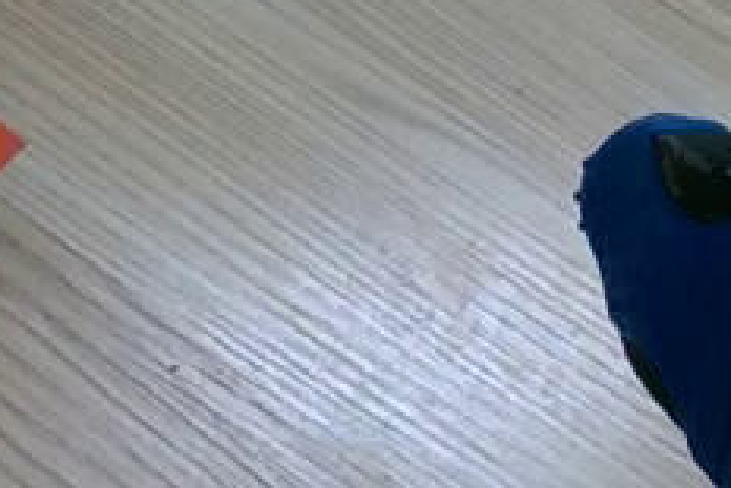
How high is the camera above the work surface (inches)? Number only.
10.7

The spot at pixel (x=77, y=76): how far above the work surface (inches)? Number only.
0.0

